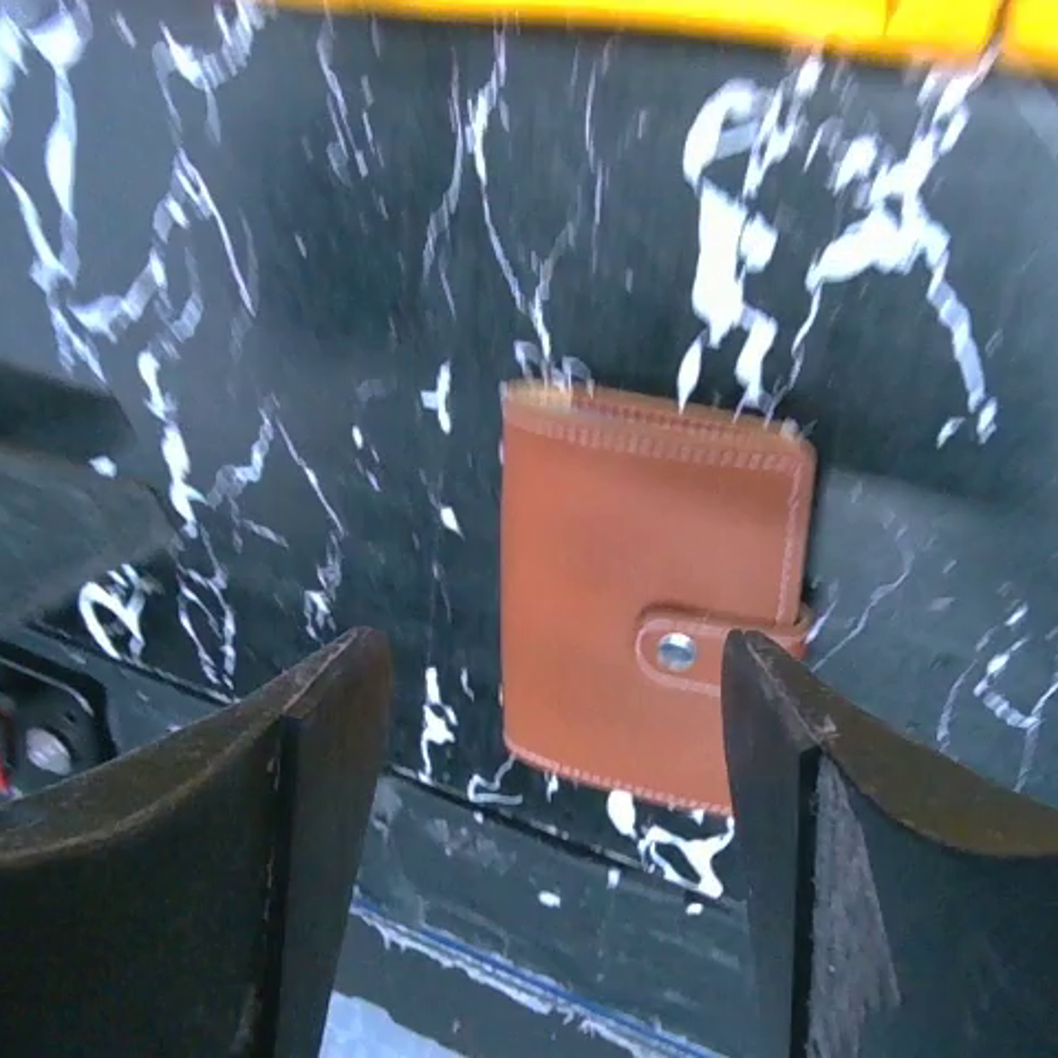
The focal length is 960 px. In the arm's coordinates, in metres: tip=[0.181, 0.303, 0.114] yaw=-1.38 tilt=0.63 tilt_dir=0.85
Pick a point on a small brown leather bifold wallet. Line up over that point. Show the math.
Small brown leather bifold wallet: pixel (653, 494)
Spot straight below the gripper: (698, 502)
Error right in the image ~ -0.011 m
Error up in the image ~ 0.000 m
Image right, in the arm's axes = (cos(yaw), sin(yaw)) = (cos(-1.38), sin(-1.38)) = (0.190, -0.982)
Image up, in the arm's axes = (-sin(yaw), cos(yaw)) = (0.982, 0.190)
Move = error right * image right + error up * image up = -0.011 * (0.190, -0.982) + 0.000 * (0.982, 0.190) = (-0.002, 0.011) m
Target = tip + move = (0.181, 0.303) + (-0.002, 0.011) = (0.179, 0.314) m
Length of the move = sqrt((-0.002)**2 + 0.011**2) = 0.011 m
Lined up already (within 0.02 m)? 0.011 < 0.02, so yes
